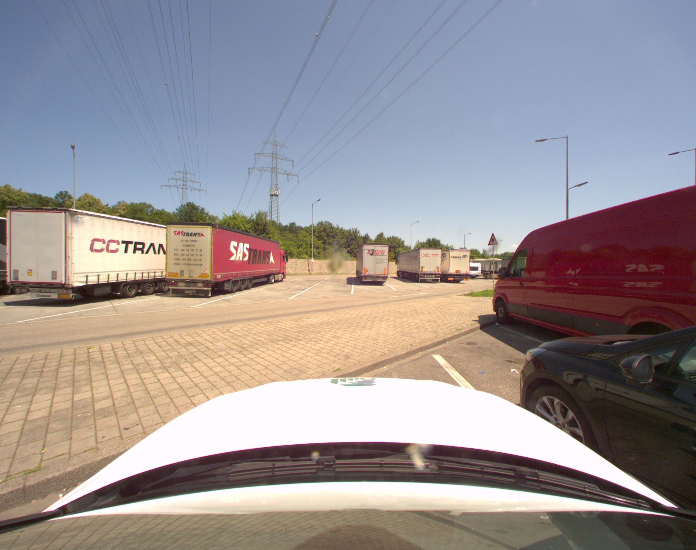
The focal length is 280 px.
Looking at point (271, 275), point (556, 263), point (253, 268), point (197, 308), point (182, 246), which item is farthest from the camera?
point (271, 275)

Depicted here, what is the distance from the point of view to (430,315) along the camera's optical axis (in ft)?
28.8

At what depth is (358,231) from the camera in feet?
206

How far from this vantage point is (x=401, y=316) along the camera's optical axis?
8.74 m

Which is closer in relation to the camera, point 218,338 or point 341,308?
point 218,338

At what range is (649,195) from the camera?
3.78 m

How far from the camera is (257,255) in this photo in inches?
856

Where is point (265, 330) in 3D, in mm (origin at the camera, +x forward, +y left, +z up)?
(6613, 1942, -1284)

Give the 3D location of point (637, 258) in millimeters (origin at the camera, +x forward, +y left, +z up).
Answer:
(3913, -4060, 222)

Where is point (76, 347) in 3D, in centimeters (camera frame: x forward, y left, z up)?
(504, 483, -128)

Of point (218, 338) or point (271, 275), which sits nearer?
point (218, 338)

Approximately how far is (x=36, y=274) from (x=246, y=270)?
32.7ft

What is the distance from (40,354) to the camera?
462cm

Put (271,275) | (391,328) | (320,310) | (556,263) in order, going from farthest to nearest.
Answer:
(271,275)
(320,310)
(391,328)
(556,263)

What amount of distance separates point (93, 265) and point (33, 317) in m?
3.47

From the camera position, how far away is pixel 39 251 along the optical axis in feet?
37.6

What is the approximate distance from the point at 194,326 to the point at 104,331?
2.11 meters

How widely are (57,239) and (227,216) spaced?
33911 mm

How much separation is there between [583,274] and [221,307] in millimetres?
12267

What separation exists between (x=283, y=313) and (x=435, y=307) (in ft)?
18.4

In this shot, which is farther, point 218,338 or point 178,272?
point 178,272

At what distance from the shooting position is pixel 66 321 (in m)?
9.02

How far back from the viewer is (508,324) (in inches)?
313
